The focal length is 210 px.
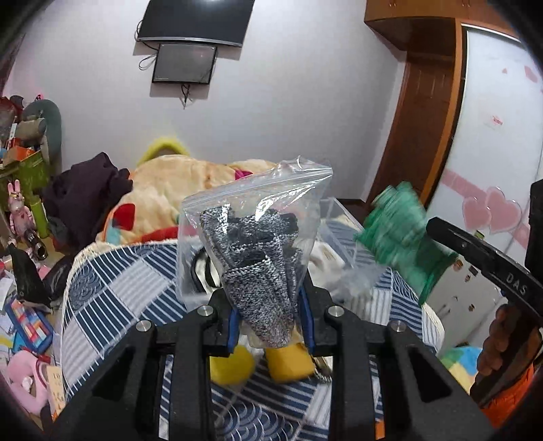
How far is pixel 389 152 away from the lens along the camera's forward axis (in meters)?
1.937

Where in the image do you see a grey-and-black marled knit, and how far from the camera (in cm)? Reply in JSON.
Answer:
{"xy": [261, 275], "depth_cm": 8.1}

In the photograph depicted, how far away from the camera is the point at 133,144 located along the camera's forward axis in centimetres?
114.3

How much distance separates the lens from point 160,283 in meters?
0.241

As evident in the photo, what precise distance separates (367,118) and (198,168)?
183.8cm

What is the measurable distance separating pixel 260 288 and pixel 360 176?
7.801 ft

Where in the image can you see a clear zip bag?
(251, 237)

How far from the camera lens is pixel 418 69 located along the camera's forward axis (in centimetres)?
133.2

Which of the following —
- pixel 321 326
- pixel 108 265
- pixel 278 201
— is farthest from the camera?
pixel 108 265

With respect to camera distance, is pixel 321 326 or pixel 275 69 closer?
pixel 321 326

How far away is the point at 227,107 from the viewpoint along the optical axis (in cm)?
129.0

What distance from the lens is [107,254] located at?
255 mm

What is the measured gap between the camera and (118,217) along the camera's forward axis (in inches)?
19.13

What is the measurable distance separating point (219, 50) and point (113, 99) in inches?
30.87

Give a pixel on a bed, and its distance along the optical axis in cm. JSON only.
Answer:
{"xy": [112, 282], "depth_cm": 22.0}

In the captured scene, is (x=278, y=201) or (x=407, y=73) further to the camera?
(x=407, y=73)

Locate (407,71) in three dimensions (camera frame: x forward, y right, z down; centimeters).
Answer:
(147.2, 148.4, -161.5)

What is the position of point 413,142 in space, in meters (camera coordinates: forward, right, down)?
(1.628, 1.420, -0.770)

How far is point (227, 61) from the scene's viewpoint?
1093 millimetres

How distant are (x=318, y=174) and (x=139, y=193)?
65.2cm
